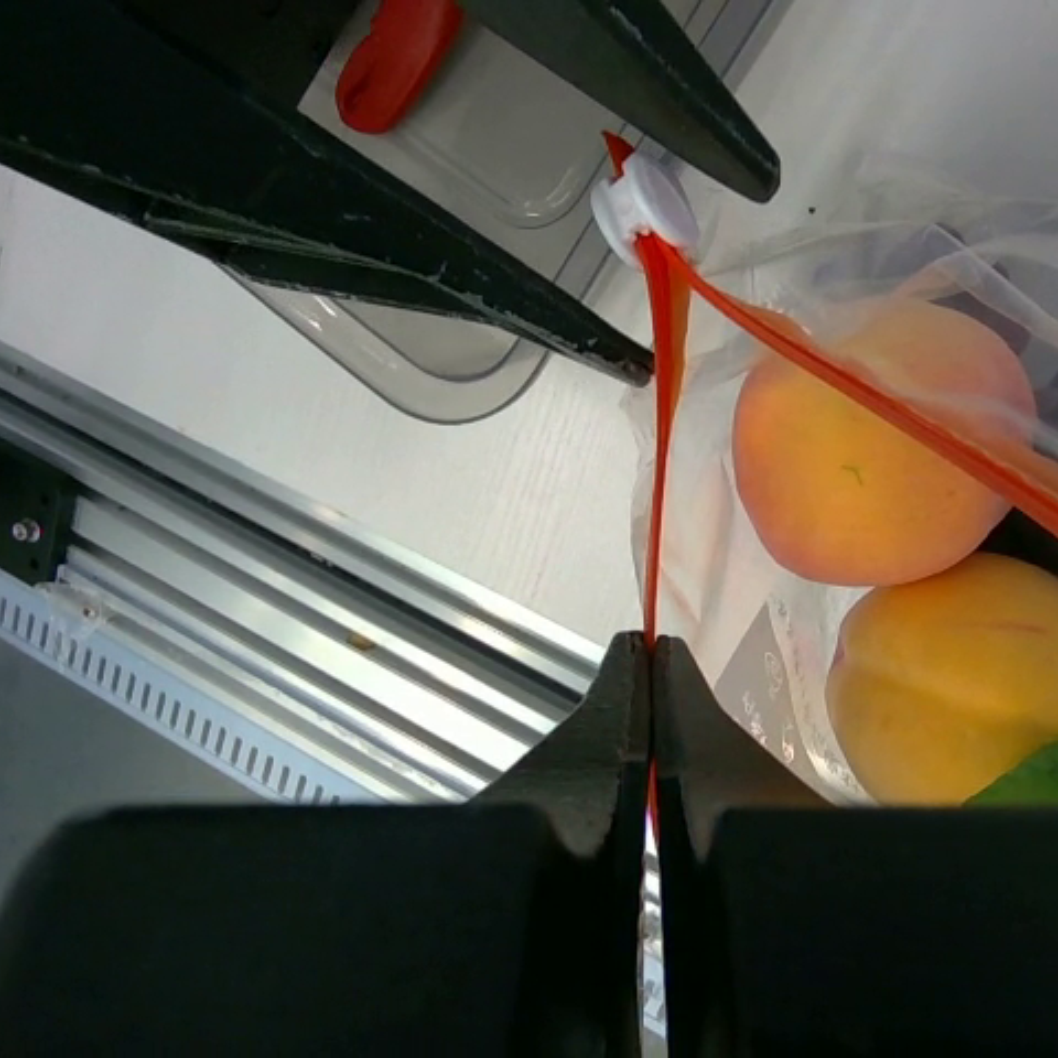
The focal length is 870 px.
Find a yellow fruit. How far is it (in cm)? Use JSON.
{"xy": [968, 666], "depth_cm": 21.4}
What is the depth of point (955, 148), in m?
0.31
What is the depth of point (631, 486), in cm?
37.6
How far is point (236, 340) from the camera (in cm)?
42.2
